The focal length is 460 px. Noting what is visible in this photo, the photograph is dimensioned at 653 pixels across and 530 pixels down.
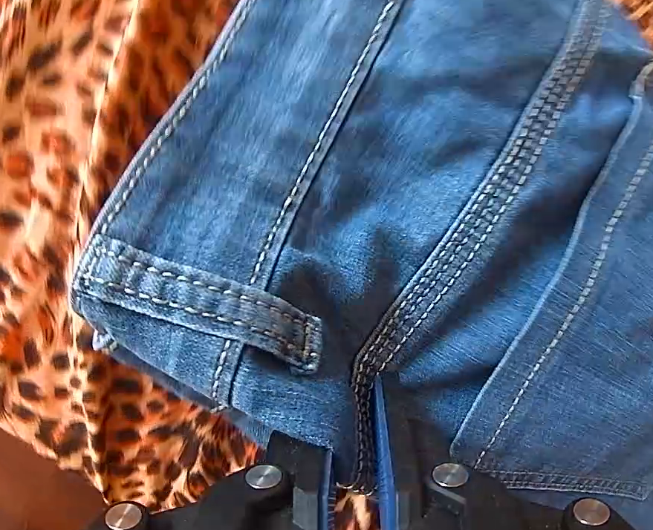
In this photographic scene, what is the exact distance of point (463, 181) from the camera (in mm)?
108

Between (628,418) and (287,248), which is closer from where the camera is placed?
(287,248)

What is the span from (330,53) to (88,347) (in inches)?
4.04

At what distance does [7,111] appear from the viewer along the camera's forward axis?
107mm

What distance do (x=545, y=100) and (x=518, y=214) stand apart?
1.29 inches

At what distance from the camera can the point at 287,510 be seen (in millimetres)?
72

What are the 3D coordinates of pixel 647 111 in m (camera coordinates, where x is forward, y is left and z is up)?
(0.115, -0.102, 0.050)

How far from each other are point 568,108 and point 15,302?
169 mm

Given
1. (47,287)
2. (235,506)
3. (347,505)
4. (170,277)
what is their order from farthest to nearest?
(347,505) → (47,287) → (170,277) → (235,506)

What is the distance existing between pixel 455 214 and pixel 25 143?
0.402ft

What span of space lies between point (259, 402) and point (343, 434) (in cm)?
1.9

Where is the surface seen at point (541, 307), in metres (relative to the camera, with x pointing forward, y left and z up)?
(0.117, -0.060, -0.012)

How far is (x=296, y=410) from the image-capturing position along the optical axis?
92 mm

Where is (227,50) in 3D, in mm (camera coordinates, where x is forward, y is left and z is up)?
(102, 25, 52)

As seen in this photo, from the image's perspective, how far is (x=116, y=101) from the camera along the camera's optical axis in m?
0.109

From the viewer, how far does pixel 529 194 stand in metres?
0.110

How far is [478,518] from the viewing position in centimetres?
6.1

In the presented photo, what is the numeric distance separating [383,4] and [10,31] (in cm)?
11.3

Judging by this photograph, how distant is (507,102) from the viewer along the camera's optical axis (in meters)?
0.107

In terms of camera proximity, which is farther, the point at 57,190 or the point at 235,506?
the point at 57,190

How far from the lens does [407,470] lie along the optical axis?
76mm

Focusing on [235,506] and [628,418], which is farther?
[628,418]

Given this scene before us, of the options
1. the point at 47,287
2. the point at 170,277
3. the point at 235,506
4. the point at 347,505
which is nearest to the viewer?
the point at 235,506
